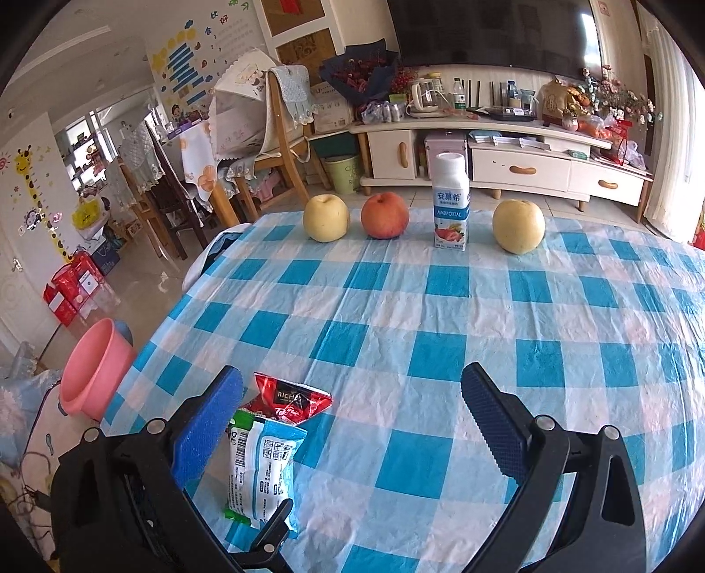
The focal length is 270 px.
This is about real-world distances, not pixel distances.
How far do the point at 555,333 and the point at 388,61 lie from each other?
1.546 metres

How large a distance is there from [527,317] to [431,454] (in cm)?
18.6

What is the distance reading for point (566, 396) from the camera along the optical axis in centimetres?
18.7

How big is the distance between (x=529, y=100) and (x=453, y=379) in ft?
5.328

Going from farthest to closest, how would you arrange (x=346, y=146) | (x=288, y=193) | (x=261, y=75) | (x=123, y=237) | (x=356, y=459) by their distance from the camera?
(x=123, y=237)
(x=288, y=193)
(x=346, y=146)
(x=261, y=75)
(x=356, y=459)

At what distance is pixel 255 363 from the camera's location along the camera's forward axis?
0.998ft

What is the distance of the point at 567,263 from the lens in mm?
302

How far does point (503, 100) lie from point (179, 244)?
2.250 m

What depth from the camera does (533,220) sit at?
11.52 inches

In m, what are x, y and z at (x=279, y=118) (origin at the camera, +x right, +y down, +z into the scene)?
(-0.386, -0.892, 1.157)

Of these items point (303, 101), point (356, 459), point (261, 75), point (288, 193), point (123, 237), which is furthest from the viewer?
point (123, 237)

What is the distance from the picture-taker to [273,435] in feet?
0.632

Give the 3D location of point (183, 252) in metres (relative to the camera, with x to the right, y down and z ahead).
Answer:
(-1.184, -0.273, 1.601)

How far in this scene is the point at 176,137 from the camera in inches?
41.28

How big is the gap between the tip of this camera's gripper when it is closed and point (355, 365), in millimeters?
154

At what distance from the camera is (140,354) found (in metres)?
0.349

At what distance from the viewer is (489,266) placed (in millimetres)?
335

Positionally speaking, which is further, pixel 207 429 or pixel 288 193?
pixel 288 193

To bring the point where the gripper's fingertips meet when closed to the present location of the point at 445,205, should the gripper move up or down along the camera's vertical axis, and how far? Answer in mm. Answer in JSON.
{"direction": "up", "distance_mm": 151}

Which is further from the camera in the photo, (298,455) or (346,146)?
(346,146)

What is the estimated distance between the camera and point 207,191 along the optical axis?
4.236 feet

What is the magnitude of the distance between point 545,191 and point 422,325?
4.447 ft

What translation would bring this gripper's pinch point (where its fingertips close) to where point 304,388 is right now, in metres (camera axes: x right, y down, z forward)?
(-0.047, 0.054, 0.110)

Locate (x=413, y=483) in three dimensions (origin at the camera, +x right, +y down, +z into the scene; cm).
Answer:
(4.9, 15.7, 17.9)

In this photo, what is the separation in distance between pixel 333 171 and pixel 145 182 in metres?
1.153

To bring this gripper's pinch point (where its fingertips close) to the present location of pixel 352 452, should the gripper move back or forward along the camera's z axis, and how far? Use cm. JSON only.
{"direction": "forward", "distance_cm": 8.1}

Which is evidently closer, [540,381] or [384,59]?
[540,381]
